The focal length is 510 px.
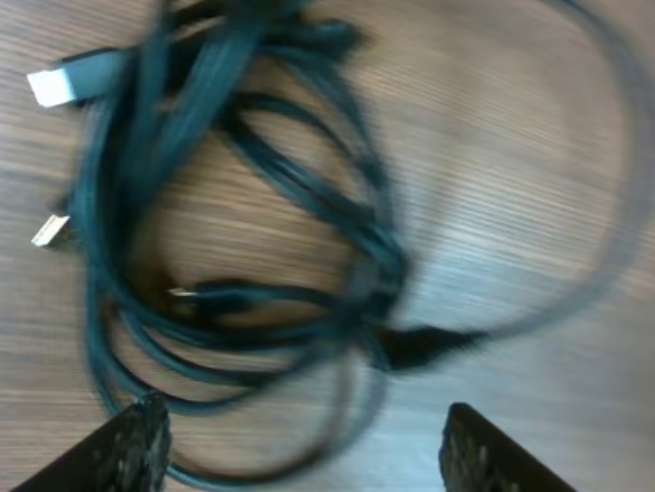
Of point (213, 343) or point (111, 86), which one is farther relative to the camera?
point (213, 343)

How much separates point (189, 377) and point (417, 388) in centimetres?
11.4

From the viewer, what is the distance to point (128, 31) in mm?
171

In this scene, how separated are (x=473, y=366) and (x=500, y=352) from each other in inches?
0.70

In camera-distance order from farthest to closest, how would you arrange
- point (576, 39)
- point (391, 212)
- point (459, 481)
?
point (576, 39) > point (391, 212) > point (459, 481)

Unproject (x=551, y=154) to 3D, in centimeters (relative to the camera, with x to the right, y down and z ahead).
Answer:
(11.3, -4.6, 25.8)

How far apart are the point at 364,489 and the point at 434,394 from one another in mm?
59

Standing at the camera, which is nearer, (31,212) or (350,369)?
(31,212)

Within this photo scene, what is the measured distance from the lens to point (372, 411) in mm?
244

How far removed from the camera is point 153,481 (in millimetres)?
87

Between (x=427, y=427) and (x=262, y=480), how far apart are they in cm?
8.8

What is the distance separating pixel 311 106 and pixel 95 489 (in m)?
0.165

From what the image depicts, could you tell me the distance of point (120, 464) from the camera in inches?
2.80

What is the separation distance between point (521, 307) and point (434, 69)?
13.3 centimetres

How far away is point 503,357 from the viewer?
0.893 feet

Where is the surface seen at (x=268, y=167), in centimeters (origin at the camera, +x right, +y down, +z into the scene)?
(-2.3, -3.1, 19.9)

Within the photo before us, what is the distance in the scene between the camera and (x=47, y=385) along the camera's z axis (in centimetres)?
18.2

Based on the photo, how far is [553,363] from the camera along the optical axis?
288 millimetres

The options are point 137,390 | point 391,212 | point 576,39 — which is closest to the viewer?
point 137,390

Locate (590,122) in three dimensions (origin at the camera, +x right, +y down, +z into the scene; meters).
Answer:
(0.136, -0.064, 0.264)

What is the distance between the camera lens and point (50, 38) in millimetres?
162

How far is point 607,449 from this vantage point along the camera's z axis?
32.5cm

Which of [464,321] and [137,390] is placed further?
[464,321]
